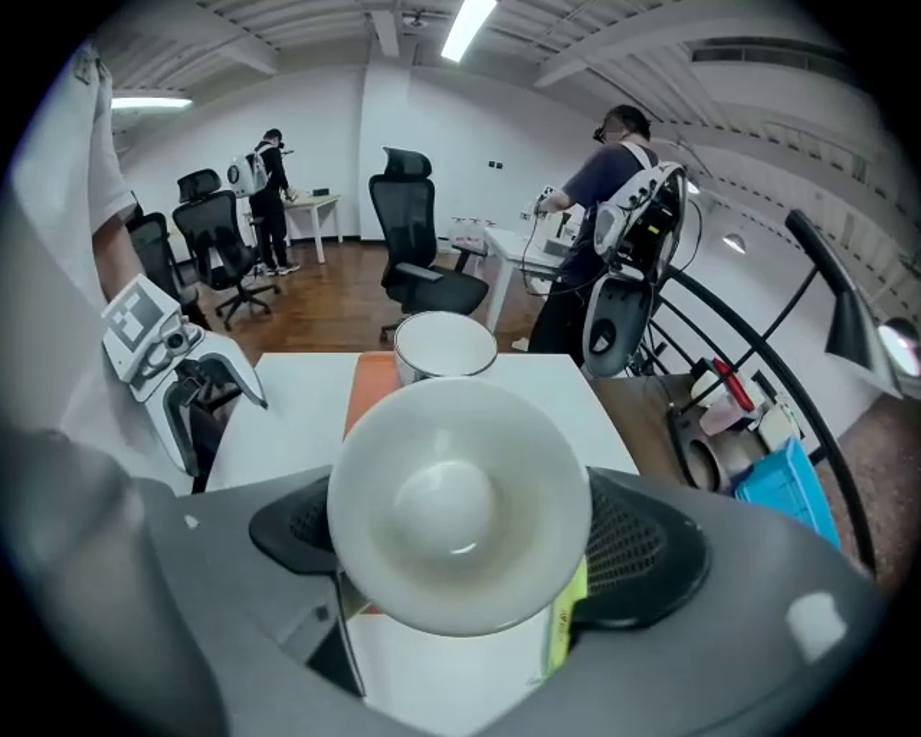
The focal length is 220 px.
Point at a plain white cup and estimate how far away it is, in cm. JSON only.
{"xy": [433, 344], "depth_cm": 15.7}
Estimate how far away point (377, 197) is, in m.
0.922
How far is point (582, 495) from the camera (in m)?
0.072
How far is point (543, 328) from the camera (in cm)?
106.7
